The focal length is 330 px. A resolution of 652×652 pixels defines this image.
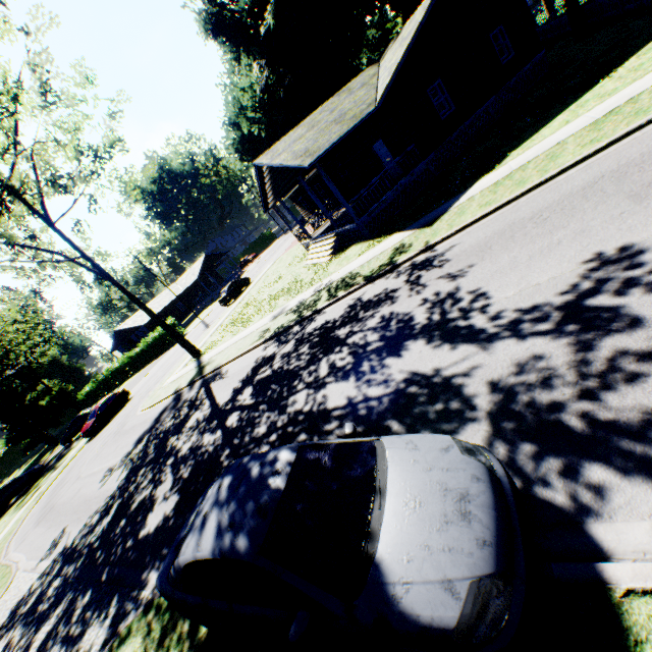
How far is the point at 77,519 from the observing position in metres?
13.3

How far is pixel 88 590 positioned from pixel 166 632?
4.77 m

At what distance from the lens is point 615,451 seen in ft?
10.7

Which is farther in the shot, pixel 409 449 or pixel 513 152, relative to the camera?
pixel 513 152

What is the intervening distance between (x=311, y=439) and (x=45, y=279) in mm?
24610

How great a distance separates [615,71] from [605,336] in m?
13.0

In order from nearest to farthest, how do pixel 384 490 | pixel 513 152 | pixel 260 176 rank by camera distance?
pixel 384 490 → pixel 513 152 → pixel 260 176

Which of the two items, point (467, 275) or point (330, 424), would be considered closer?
point (330, 424)

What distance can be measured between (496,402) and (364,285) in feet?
25.2

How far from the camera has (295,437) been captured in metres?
7.27

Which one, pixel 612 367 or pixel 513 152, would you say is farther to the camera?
pixel 513 152

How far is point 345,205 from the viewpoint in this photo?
15.5 m

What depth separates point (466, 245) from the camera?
29.2ft

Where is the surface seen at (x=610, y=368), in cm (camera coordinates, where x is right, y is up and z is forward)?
(341, -51, 391)

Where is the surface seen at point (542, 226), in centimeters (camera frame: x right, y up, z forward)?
(473, 217, 712)

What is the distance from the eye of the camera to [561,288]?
538 centimetres

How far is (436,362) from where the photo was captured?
6055 mm

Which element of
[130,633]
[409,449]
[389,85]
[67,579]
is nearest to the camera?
[409,449]

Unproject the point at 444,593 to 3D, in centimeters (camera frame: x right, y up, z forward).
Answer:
(90, -203, 247)

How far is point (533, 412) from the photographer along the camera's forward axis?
4129mm

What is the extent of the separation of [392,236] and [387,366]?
8.29m

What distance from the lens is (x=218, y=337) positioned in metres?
24.2

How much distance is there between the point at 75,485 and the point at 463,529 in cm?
2285
